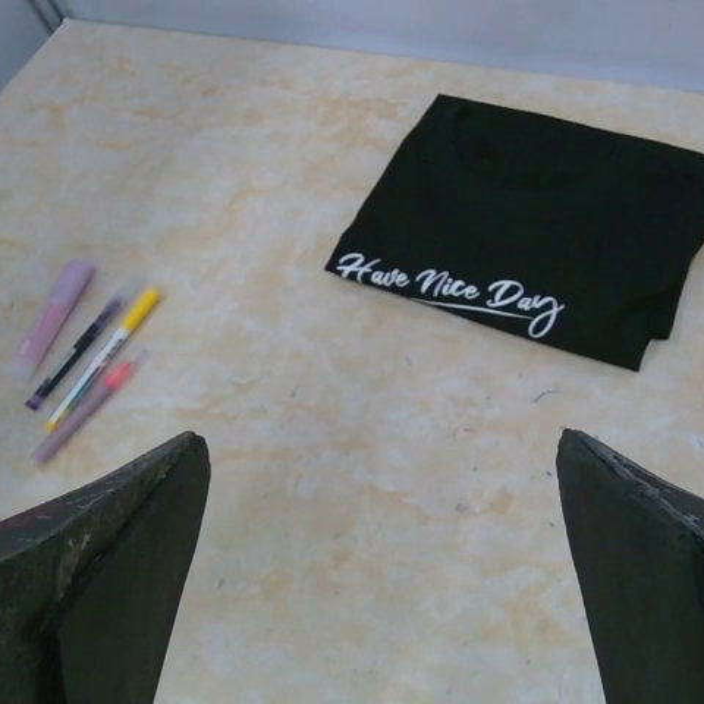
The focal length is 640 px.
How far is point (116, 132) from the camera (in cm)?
66.6
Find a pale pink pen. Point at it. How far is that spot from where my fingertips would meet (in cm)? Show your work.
Where the fingertips would meet: pixel (382, 444), depth: about 14.9 cm
Pale pink pen: pixel (121, 373), depth: about 51.3 cm
Forward = object depth - fingertip depth = 51.3 - 14.9 = 36.4 cm
Right of the fingertips: about -22.2 cm
Down from the fingertips: about -0.7 cm
Distance = sqrt(forward^2 + right^2 + down^2) = sqrt(36.4^2 + (-22.2)^2 + (-0.7)^2) = 42.6 cm
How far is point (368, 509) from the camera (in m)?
0.43
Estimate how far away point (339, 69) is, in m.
0.67
